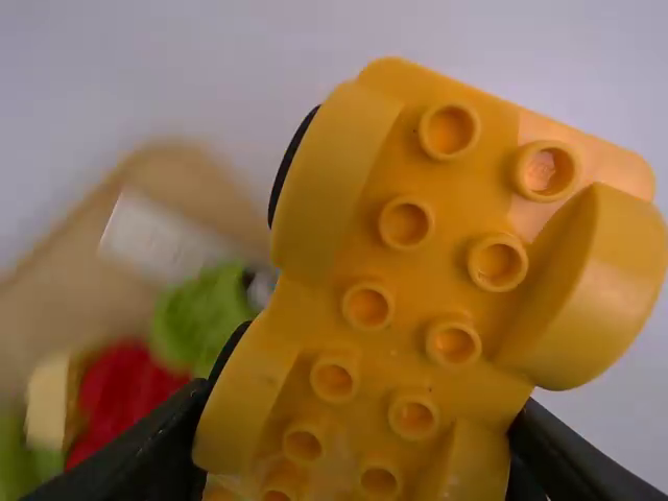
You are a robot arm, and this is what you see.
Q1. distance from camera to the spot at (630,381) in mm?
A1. 225 mm

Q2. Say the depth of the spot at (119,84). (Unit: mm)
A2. 215 mm

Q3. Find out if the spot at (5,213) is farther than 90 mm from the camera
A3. yes

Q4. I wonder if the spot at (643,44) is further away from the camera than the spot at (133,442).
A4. yes

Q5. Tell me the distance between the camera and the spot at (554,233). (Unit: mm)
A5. 65 mm

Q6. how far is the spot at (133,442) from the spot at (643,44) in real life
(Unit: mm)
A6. 263 mm

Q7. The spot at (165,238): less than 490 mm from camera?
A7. yes

